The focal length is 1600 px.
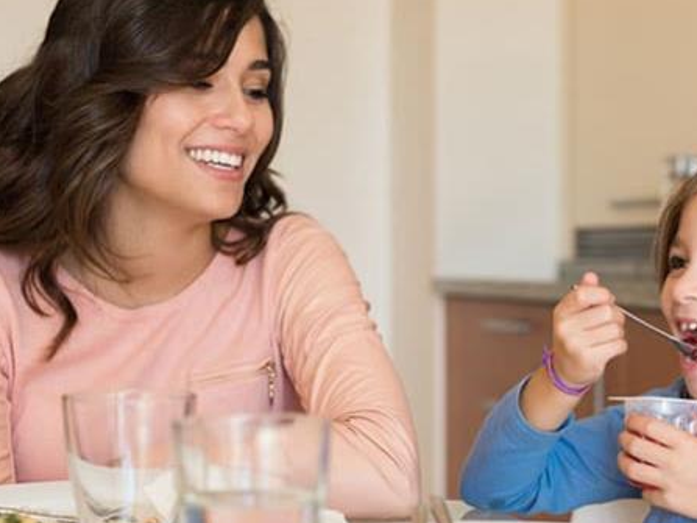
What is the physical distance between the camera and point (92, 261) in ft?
6.12

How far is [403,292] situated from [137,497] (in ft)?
11.3

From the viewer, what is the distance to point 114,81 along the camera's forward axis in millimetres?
1800

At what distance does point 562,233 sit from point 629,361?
1.08 m

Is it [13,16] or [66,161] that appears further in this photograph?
[13,16]

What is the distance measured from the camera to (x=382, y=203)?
4.48m

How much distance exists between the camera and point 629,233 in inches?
157

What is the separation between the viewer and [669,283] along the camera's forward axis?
1446 millimetres

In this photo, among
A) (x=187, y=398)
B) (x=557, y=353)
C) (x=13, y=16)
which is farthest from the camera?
(x=13, y=16)

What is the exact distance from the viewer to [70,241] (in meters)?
1.84

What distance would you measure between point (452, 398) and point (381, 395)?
276 centimetres

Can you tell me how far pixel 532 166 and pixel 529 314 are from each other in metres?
0.65

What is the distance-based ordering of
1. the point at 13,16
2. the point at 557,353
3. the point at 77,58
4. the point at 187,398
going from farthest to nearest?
the point at 13,16 → the point at 77,58 → the point at 557,353 → the point at 187,398

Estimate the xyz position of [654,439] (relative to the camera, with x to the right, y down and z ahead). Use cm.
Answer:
(24, 14, 124)

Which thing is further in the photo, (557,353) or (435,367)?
(435,367)

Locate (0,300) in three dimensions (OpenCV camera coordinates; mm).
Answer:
(-379, 43, 1763)

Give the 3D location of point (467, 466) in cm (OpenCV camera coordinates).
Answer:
(12, 21, 163)

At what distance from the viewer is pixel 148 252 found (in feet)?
6.28

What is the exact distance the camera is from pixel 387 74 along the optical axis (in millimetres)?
4448

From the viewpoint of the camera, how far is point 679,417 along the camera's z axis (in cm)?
124

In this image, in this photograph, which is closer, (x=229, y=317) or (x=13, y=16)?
(x=229, y=317)

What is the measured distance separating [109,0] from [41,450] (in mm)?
501

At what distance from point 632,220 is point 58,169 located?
2386 mm
